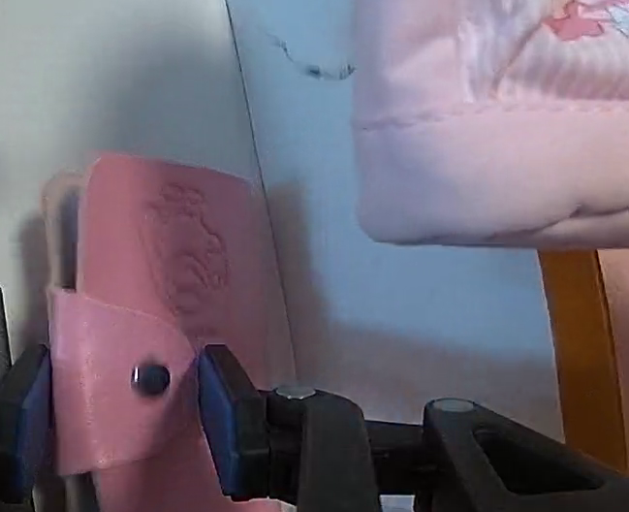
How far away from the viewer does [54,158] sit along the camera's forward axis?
7.60 inches

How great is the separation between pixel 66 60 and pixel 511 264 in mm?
138

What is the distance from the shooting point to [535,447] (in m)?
0.092

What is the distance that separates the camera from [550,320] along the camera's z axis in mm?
156

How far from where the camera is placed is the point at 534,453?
9.0cm

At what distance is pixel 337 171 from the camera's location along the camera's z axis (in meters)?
0.209

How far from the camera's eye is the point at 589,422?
14.7cm

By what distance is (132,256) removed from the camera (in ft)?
0.463

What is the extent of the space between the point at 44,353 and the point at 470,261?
10.1cm

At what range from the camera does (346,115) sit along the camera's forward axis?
0.203m

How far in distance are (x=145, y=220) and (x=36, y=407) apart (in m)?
0.049

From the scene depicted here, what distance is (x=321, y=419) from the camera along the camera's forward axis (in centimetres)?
10.0

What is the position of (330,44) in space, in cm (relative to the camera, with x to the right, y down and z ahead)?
(0.6, -6.1, 20.4)

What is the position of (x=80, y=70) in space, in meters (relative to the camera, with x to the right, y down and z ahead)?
(-0.069, -0.056, 0.202)

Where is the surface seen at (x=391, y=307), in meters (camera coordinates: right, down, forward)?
(0.021, 0.014, 0.198)

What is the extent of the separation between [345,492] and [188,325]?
7.3cm

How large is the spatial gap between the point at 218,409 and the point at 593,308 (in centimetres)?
8.1
